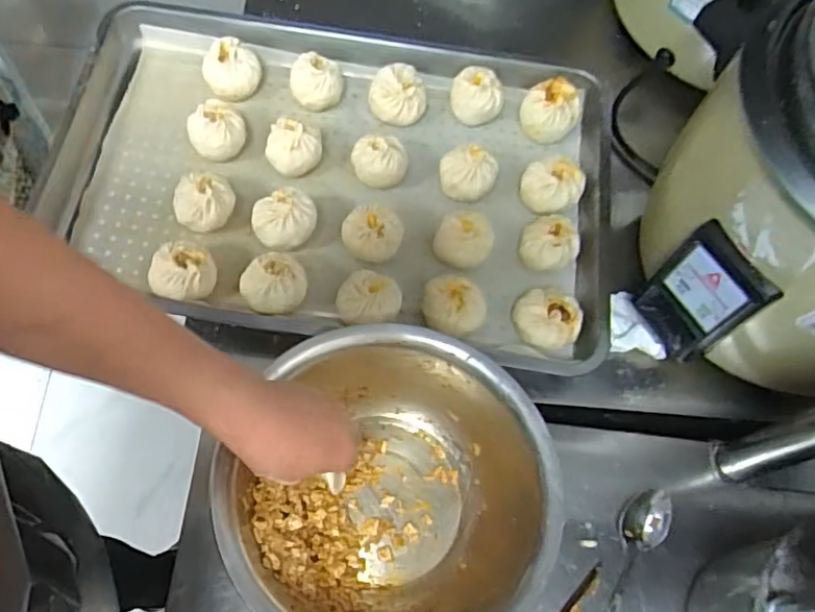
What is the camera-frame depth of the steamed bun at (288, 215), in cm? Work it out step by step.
Edges: (250, 219), (317, 219)
Real span parallel to the image plane ~ 7.0 cm
Span in pixels = 317 - 250 = 67 px
Focal length ~ 620 px
Distance from the camera = focal length * real span / span in pixels = 620 * 7.0 / 67 = 64.8 cm
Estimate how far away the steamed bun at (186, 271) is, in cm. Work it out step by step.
Edges: (147, 273), (217, 273)
Real span parallel to the image plane ~ 7.1 cm
Span in pixels = 217 - 147 = 70 px
Distance from the camera = focal length * real span / span in pixels = 620 * 7.1 / 70 = 62.9 cm
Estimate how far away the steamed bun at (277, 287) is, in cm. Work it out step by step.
Edges: (238, 283), (308, 283)
Real span parallel to the image plane ~ 6.9 cm
Span in pixels = 308 - 238 = 70 px
Distance from the camera = focal length * real span / span in pixels = 620 * 6.9 / 70 = 61.1 cm
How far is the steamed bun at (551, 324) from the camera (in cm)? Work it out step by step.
Edges: (511, 319), (583, 319)
Real span parallel to the image plane ~ 7.1 cm
Span in pixels = 583 - 511 = 72 px
Distance from the camera = focal length * real span / span in pixels = 620 * 7.1 / 72 = 61.1 cm
